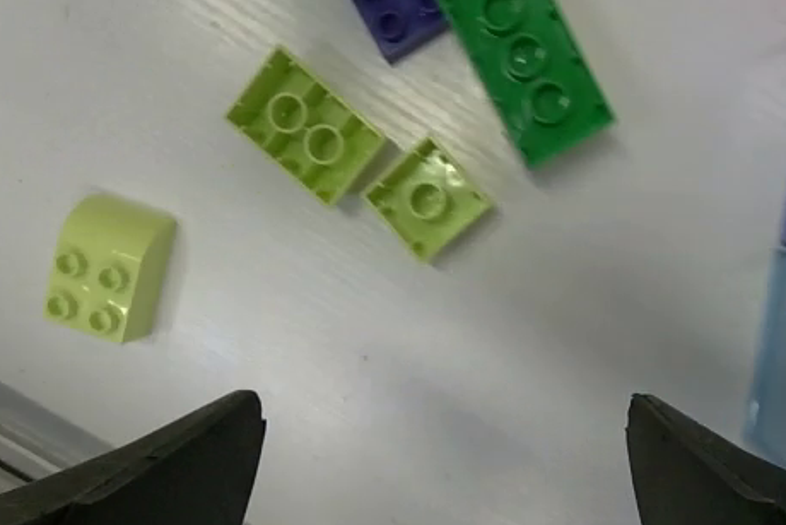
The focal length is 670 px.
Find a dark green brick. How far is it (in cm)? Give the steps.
Pixel: (499, 7)
Edges: (479, 74), (567, 30)
Size in the image = sqrt((567 - 479)^2 + (74 - 30)^2) = 98 px
True size ≈ 3.1 cm
Depth = focal length * true size / size in the image = 670 * 3.1 / 98 = 21.2 cm
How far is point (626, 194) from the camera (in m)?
0.24
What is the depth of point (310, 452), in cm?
26.4
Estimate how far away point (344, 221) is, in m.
0.25
